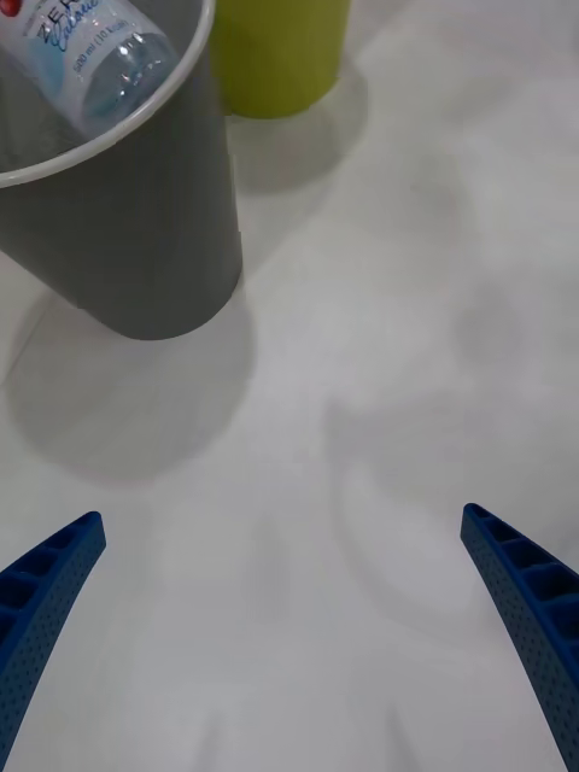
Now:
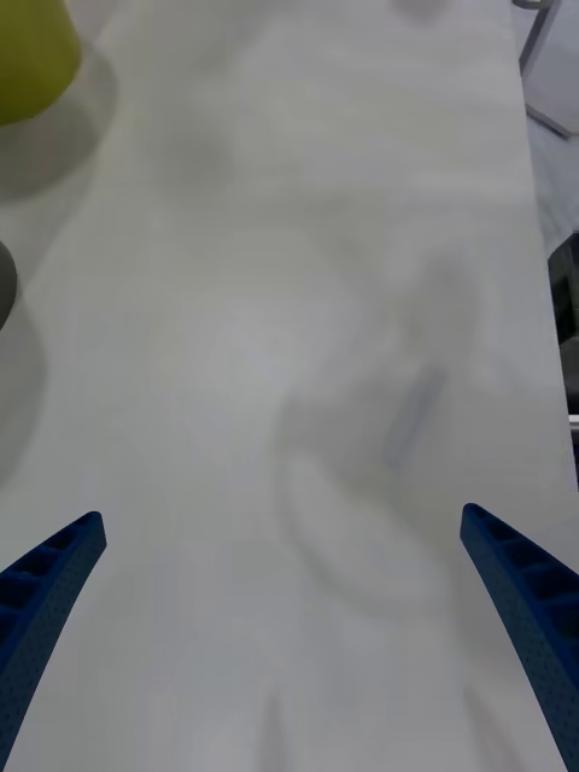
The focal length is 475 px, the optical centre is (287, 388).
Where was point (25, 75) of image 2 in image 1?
[296, 82]
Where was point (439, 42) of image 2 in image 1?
out of view
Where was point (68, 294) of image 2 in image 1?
[285, 296]
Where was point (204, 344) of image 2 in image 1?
[402, 381]
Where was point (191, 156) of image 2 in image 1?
[426, 197]
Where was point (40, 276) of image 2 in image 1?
[263, 271]
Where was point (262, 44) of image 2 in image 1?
[518, 103]
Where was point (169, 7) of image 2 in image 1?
[434, 43]
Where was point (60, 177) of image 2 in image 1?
[299, 182]
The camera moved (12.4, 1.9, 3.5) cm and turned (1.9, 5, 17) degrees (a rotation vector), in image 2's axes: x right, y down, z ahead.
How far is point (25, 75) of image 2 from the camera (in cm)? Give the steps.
In image 1: (296, 82)
Lens distortion: small
Without the rotation = (296, 82) rotated by (-1.9, -5, -17) degrees = (169, 117)
Shift in x = 169 − 25 = 144 px
Pixels from centre = 169 − 287 = -118 px
Depth = (focal length × move right − pixels from centre × move ahead) ÷ shift = (475 × 12.4 − (-118) × 3.5) ÷ 144 = (5890 − (-413)) ÷ 144 = 6303 ÷ 144 = 43.8 cm
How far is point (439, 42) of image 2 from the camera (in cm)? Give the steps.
In image 1: out of view, so can't triangulate
Depth by eye ≈ 44.1 cm
